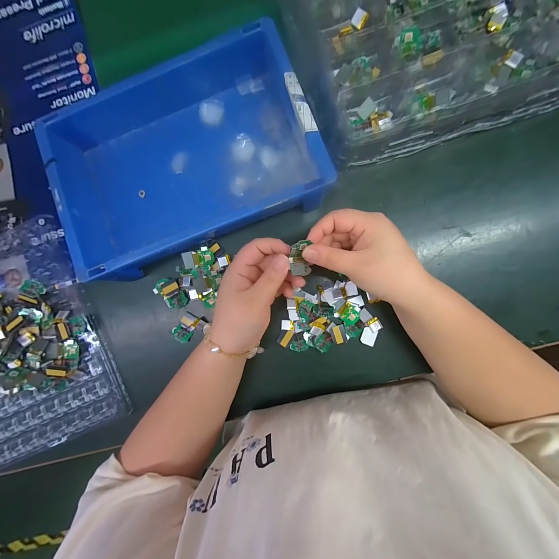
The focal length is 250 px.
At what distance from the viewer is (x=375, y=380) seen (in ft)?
1.05

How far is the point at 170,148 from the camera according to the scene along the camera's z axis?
1.106 ft

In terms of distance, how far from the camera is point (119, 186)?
336 millimetres

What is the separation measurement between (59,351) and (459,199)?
22.34 inches

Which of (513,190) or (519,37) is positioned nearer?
(519,37)

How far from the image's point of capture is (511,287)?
1.042 feet

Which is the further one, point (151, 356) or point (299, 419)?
point (151, 356)

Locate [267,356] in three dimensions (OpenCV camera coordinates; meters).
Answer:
(-0.015, 0.099, 0.326)

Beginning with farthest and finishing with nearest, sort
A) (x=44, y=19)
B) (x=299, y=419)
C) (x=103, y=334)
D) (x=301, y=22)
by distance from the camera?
(x=44, y=19)
(x=103, y=334)
(x=301, y=22)
(x=299, y=419)

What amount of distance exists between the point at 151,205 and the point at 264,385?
0.28 m

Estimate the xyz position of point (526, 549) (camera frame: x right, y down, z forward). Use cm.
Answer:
(13.8, 15.1, 14.0)

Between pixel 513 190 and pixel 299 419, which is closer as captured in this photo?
pixel 299 419

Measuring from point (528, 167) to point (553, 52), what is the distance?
0.378 feet

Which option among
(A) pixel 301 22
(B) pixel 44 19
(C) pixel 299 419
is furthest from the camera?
(B) pixel 44 19

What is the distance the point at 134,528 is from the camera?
0.21 metres

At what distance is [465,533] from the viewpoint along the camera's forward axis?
146 millimetres

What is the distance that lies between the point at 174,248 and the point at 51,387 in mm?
250

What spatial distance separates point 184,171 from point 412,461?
0.39 m

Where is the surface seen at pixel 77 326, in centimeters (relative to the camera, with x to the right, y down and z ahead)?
(-27.1, 6.3, 33.7)

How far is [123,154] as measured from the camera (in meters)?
0.34

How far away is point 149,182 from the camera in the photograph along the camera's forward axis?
1.102ft

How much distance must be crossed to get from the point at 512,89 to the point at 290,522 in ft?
1.47

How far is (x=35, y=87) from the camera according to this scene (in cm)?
37.8
